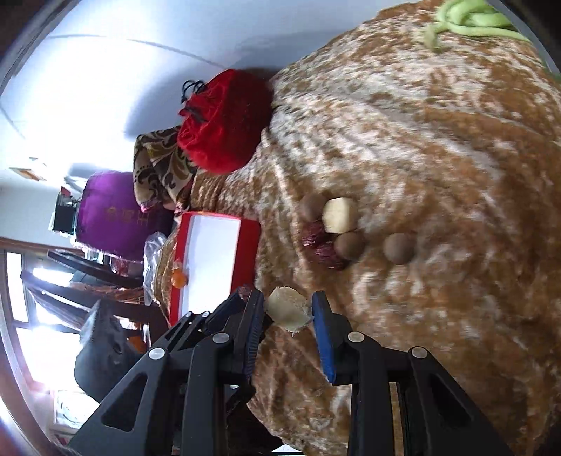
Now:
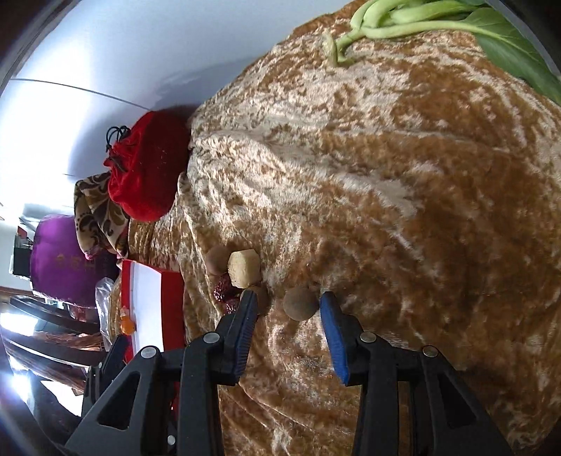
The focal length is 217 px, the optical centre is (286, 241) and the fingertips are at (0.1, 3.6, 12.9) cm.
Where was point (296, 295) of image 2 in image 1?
[395, 242]
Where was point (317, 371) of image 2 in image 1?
[404, 318]
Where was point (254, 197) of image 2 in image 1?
[356, 151]
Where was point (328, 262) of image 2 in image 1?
[427, 213]
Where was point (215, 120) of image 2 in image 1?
[304, 82]
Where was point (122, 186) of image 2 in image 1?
[201, 135]
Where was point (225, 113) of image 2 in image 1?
[315, 77]
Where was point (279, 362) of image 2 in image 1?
[363, 310]
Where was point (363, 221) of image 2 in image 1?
[459, 181]
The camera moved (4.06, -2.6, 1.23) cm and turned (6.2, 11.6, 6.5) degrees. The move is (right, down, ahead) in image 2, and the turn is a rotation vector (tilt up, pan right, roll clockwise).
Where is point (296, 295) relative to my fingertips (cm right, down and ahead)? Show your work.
In image 1: (395, 242)
Lens distortion: too large to triangulate
Depth ≈ 13.1 cm
Right of the camera = (x − centre x) × depth ÷ focal length = (296 − 286) × 13.1 ÷ 217 = 0.6 cm
Down from the camera = (y − centre y) × depth ÷ focal length = (295 − 241) × 13.1 ÷ 217 = 3.3 cm
Offset = (right, down, depth) − fingertips = (0.6, 3.3, 13.1) − (0.1, 3.6, 12.9) = (0.5, -0.3, 0.2) cm
Between the fingers? yes
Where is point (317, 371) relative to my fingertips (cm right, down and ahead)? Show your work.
In image 1: (404, 318)
Lens distortion: too large to triangulate
Depth ≈ 12.3 cm
Right of the camera ≈ 2.0 cm
Down from the camera ≈ 8.5 cm
Offset = (right, down, depth) − fingertips = (2.0, 8.5, 12.3) − (0.1, 3.6, 12.9) = (1.9, 4.9, -0.6) cm
Between the fingers? no
